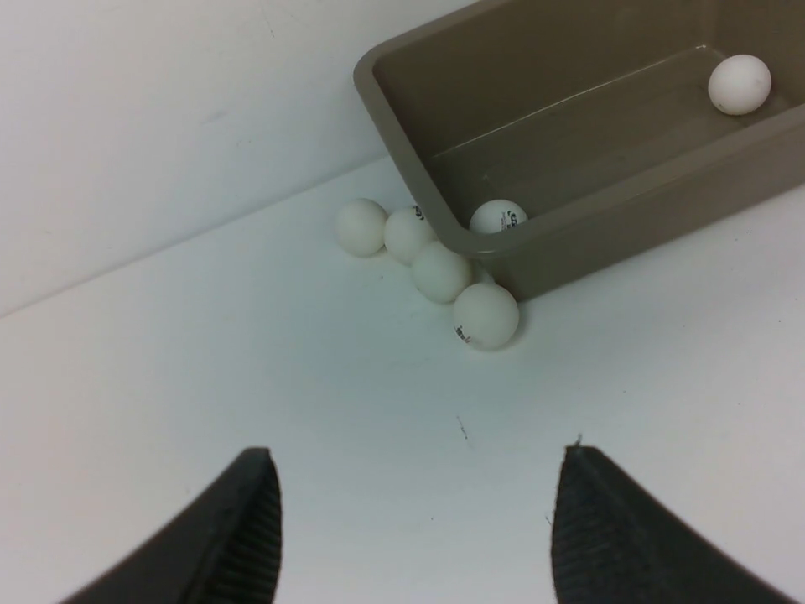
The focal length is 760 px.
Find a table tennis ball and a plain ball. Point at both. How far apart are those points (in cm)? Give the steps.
Table tennis ball: at (741, 82), depth ≈ 50.3 cm
Plain ball: at (443, 275), depth ≈ 45.8 cm
Gap in the image plane ≈ 23.8 cm
Depth gap = 50.3 - 45.8 = 4.5 cm
Straight-line distance = √(gap in the image plane² + depth gap²) = √(23.8² + 4.5²) = 24.2 cm
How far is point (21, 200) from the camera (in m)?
0.51
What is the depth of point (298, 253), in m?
0.55
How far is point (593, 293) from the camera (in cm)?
46.5
